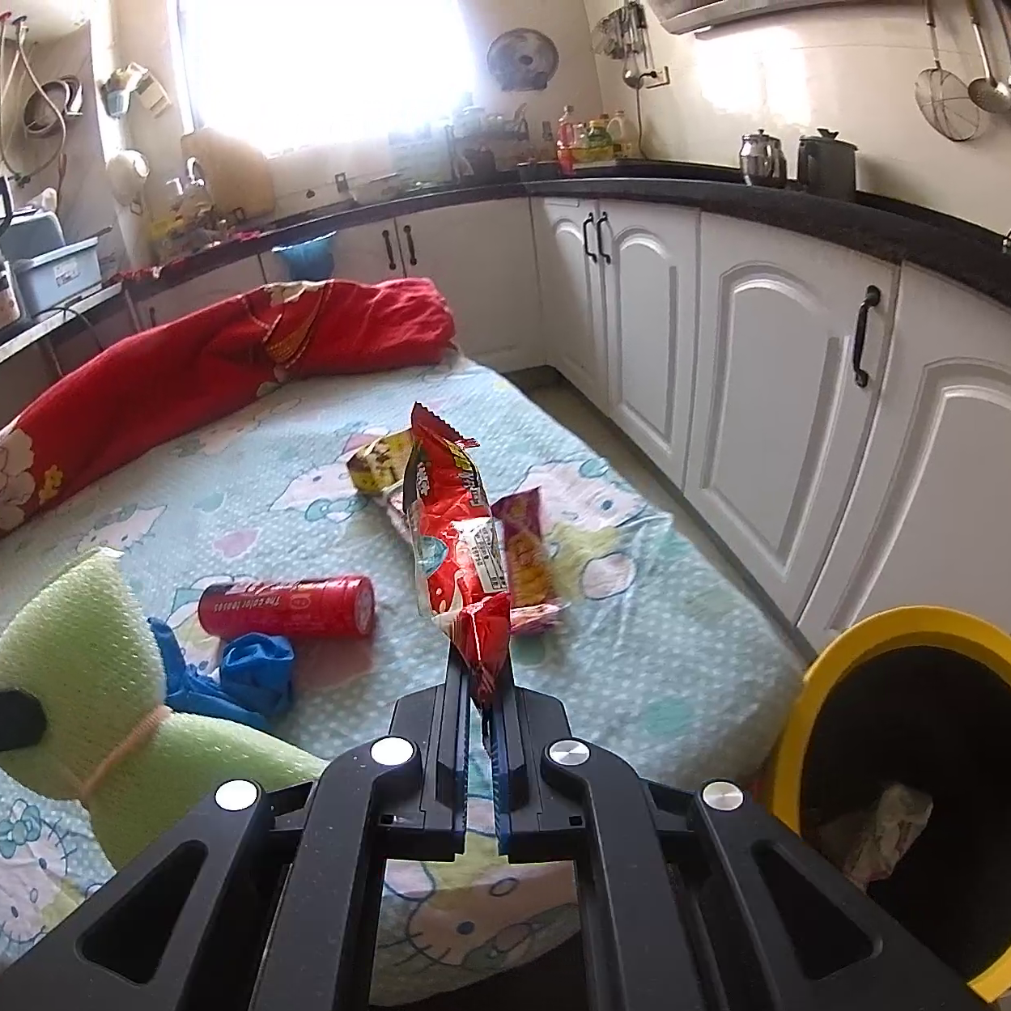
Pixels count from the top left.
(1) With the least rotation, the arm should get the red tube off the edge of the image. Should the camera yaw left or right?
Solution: right
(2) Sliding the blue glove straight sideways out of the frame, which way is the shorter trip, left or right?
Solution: left
